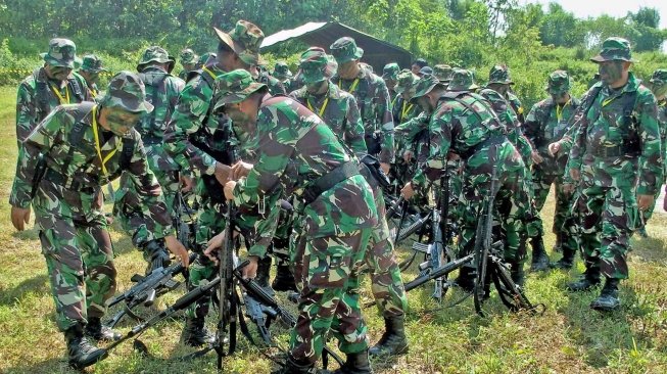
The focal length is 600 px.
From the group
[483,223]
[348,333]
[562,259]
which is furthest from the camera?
[562,259]

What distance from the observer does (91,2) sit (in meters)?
34.4

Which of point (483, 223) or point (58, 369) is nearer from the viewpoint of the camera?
point (58, 369)

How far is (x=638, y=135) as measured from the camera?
5.38 meters

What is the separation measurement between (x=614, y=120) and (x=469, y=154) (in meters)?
1.35

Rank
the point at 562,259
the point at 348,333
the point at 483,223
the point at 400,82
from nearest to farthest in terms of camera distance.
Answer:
1. the point at 348,333
2. the point at 483,223
3. the point at 562,259
4. the point at 400,82

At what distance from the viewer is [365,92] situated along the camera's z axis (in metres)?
7.26

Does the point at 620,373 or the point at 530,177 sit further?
the point at 530,177

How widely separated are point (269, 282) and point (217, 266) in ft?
5.17

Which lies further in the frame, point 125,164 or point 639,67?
point 639,67

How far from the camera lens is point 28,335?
15.7 feet

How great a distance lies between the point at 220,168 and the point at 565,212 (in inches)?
195

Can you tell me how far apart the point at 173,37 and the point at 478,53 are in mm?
16818

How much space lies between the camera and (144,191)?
4480mm

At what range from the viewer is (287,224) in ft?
19.1

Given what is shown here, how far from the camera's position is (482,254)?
16.3ft

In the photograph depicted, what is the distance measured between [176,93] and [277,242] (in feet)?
6.38

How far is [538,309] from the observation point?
218 inches

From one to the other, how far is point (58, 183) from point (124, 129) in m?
0.65

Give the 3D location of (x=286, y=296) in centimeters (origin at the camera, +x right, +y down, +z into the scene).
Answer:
(-47, 109, 594)

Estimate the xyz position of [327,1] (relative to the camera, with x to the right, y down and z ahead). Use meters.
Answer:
(-0.39, -11.74, 37.81)

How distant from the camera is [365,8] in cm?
3894

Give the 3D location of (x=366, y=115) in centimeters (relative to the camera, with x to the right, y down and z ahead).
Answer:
(40, -87, 732)
